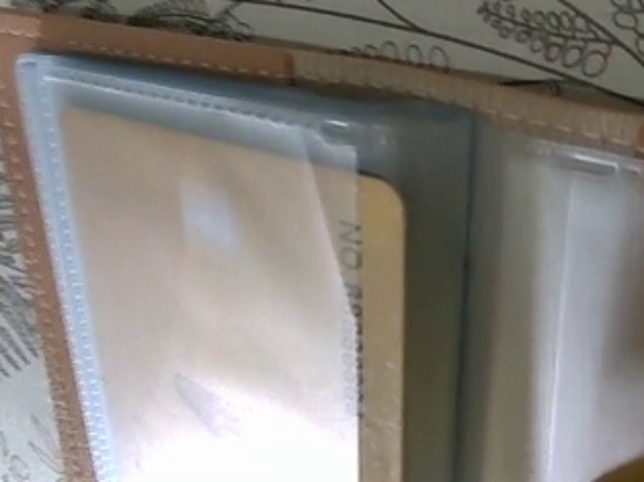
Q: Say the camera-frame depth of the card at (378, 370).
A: 9.0 centimetres
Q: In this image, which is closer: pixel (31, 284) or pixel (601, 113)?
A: pixel (601, 113)
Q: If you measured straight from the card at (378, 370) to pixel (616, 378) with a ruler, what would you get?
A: 2.6 centimetres
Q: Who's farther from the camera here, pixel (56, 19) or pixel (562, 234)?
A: pixel (56, 19)
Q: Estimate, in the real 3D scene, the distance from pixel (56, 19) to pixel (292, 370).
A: 6.5 centimetres
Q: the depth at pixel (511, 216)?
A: 8.4 centimetres
